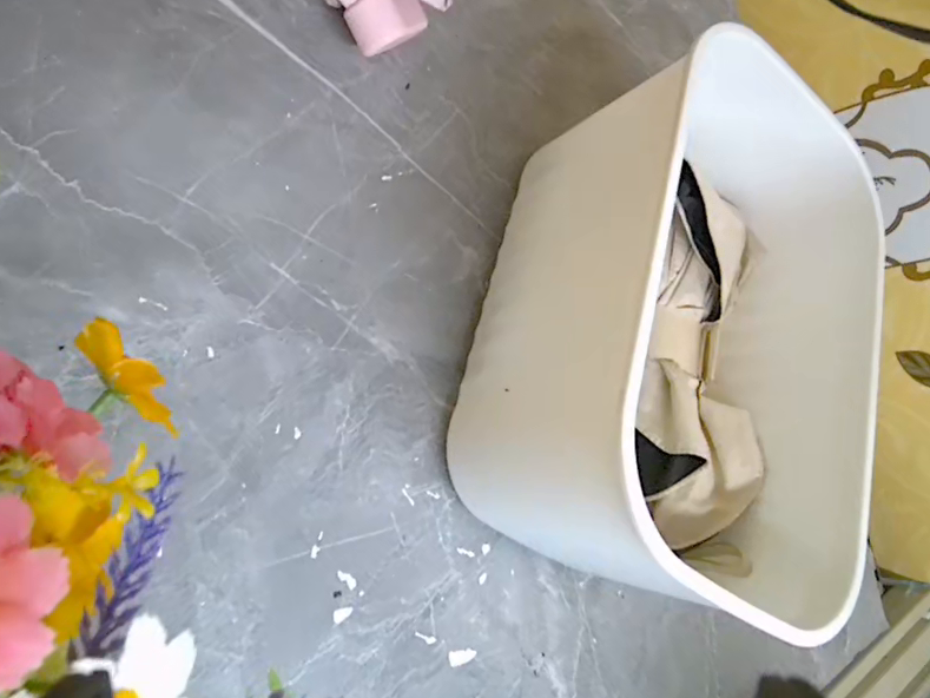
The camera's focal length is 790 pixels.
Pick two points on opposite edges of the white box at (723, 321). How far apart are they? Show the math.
Real size ≈ 19.2 cm
Opposite edges: (500, 255), (878, 368)
Apparent size = √((878 − 500)² + (368 − 255)²) = 395 px
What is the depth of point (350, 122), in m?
0.41
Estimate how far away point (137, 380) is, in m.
0.20
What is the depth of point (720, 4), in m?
0.63
